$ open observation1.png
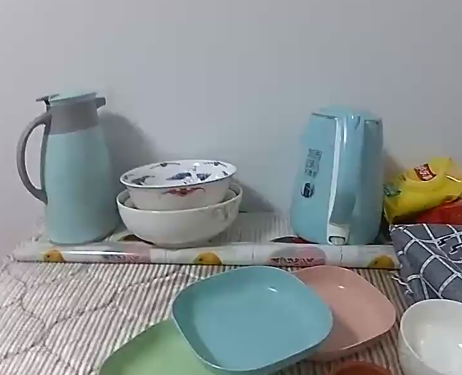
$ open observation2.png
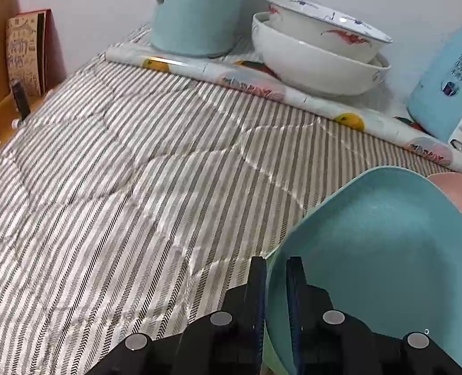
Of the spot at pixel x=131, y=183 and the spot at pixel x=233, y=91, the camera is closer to the spot at pixel x=131, y=183.
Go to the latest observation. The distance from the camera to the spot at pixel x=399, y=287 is 0.144m.
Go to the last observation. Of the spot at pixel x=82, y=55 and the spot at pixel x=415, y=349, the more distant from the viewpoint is the spot at pixel x=82, y=55.
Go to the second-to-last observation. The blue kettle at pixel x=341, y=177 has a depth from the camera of 0.484m.
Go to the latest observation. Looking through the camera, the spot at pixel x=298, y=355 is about 0.066m away.
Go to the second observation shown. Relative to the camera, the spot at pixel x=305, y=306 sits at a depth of 0.082m.
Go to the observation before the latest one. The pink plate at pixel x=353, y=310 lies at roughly 0.438m from the camera.
